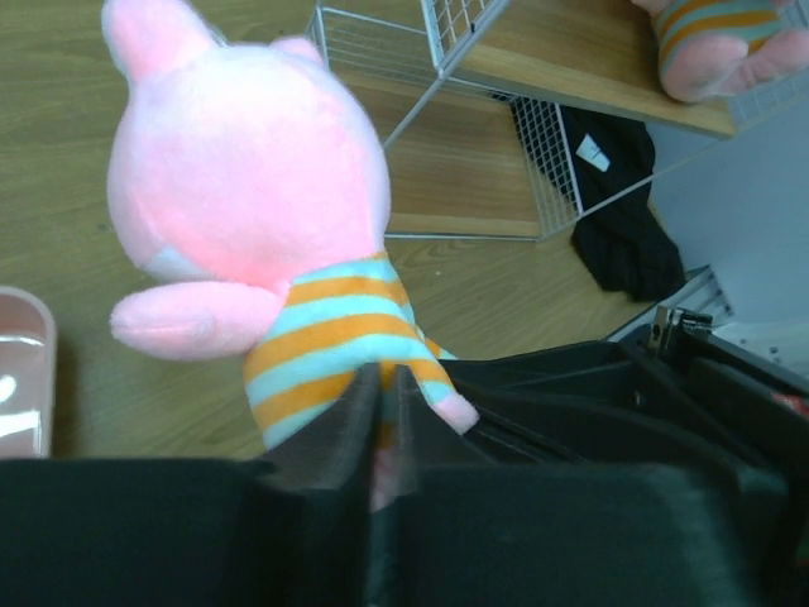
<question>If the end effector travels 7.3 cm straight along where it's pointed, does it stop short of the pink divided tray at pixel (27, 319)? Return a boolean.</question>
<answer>true</answer>
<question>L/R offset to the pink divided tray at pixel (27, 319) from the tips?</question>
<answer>left by 24.5 cm</answer>
